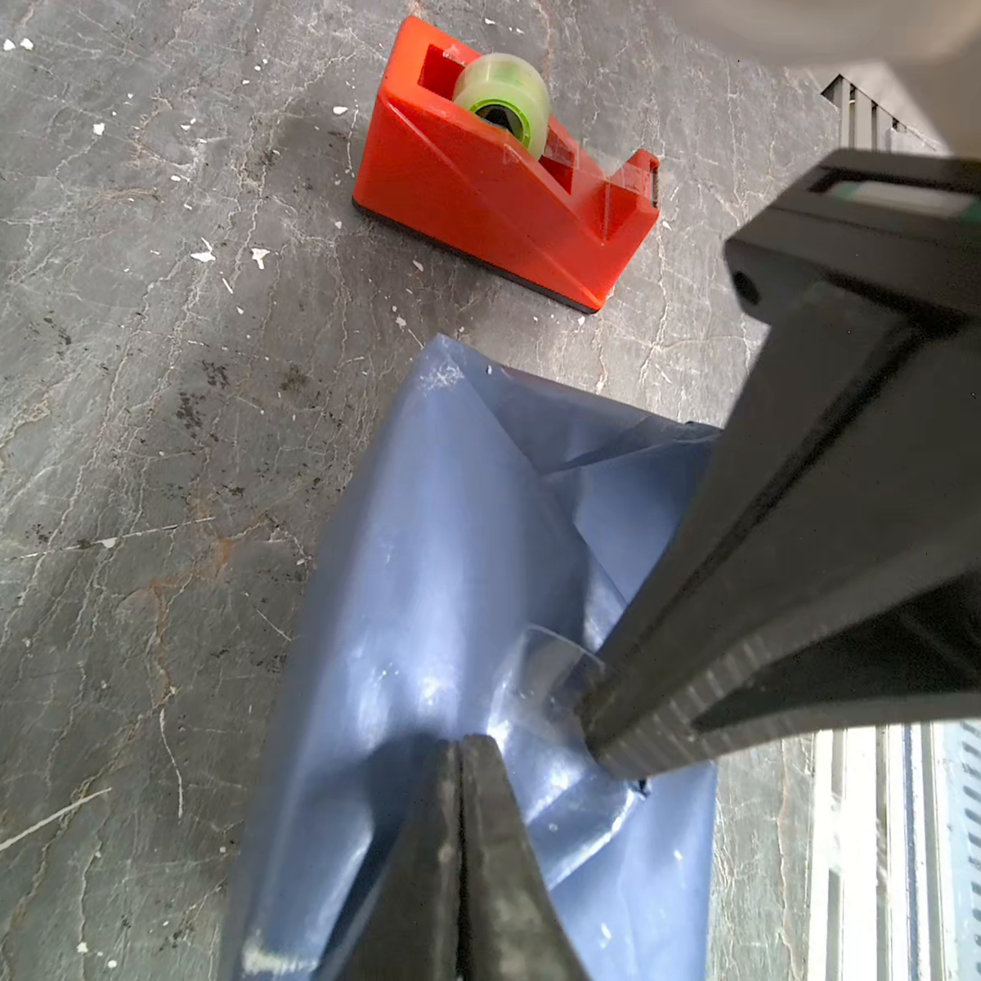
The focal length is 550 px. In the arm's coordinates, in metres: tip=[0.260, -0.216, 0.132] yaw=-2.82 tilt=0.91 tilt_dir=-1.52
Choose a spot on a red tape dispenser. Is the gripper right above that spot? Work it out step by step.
Red tape dispenser: pixel (476, 172)
Spot straight below the gripper: (461, 779)
Error right in the image: about 0.034 m
Error up in the image: about 0.232 m
Image right, in the arm's axes = (cos(yaw), sin(yaw)) = (cos(-2.82), sin(-2.82)) = (-0.949, -0.316)
Image up, in the arm's axes = (-sin(yaw), cos(yaw)) = (0.316, -0.949)
Move = error right * image right + error up * image up = 0.034 * (-0.949, -0.316) + 0.232 * (0.316, -0.949) = (0.041, -0.231) m
New position = tip + move = (0.260, -0.216) + (0.041, -0.231) = (0.301, -0.447) m
Length of the move = sqrt(0.041^2 + (-0.231)^2) = 0.235 m
Lined up (within 0.02 m)? 0.235 >= 0.02, so no
